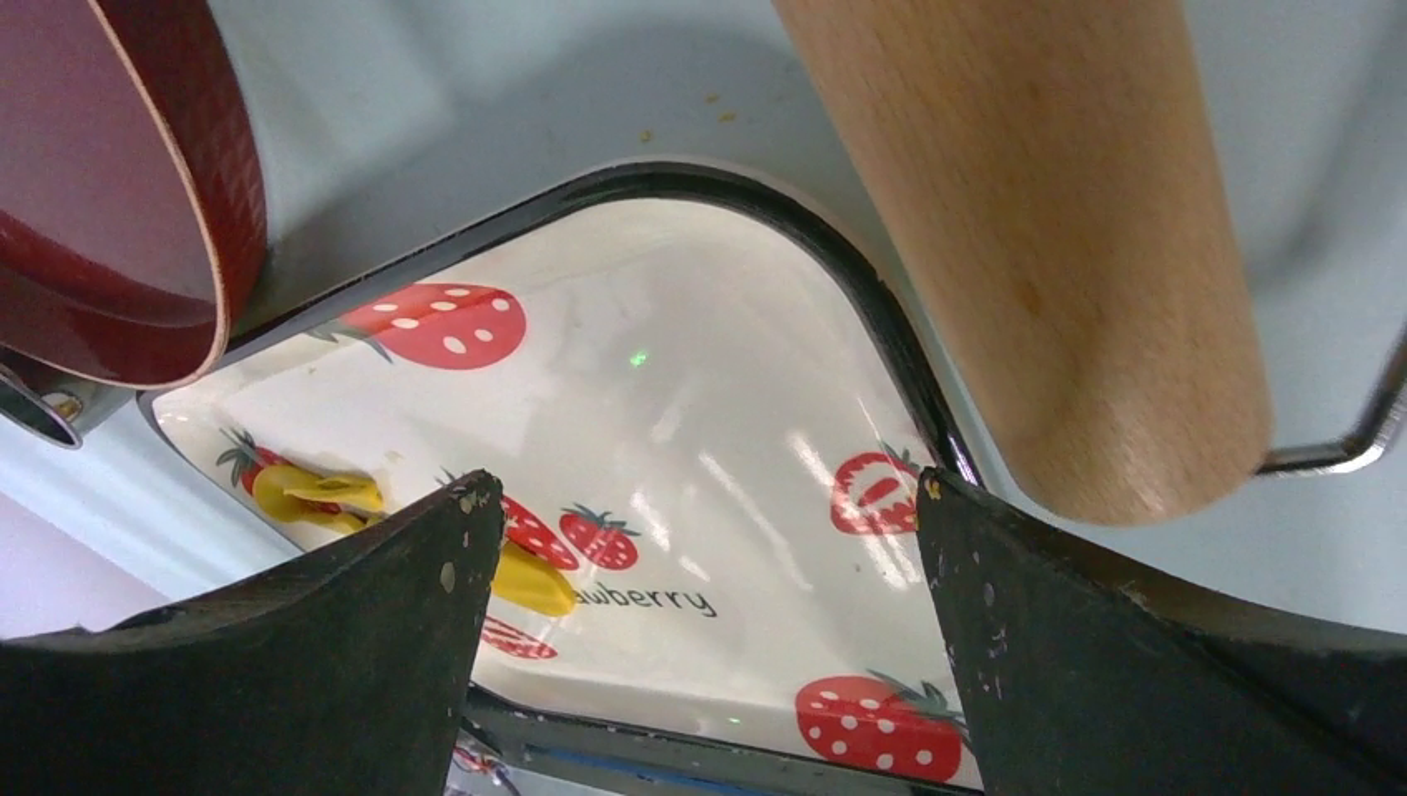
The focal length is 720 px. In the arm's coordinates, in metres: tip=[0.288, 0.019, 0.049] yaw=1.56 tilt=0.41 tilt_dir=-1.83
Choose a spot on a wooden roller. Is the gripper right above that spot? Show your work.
Wooden roller: at (1017, 111)
Where the gripper would land: (765, 374)
Gap right in the picture ≈ 0.038 m
Gap up in the picture ≈ 0.081 m
Picture right, in the arm's axes = (cos(yaw), sin(yaw)) = (cos(1.56), sin(1.56)) = (0.011, 1.000)
Picture up, in the arm's axes = (-sin(yaw), cos(yaw)) = (-1.000, 0.011)
Move = gap right × picture right + gap up × picture up = 0.038 × (0.011, 1.000) + 0.081 × (-1.000, 0.011) = (-0.081, 0.039) m
Goal = tip + move = (0.288, 0.019) + (-0.081, 0.039) = (0.207, 0.058) m
Distance to move = √((-0.081)² + 0.039²) = 0.090 m
Lined up (within 0.02 m)? 0.090 ≥ 0.02, so no
